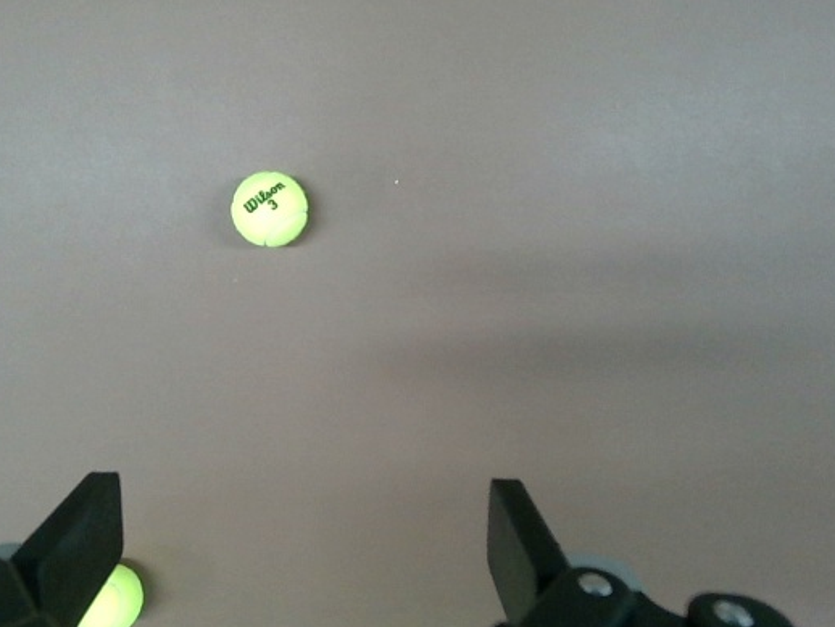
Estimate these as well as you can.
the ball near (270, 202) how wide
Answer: My estimate is 6.6 centimeters.
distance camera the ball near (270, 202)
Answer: That's 54.7 centimeters.
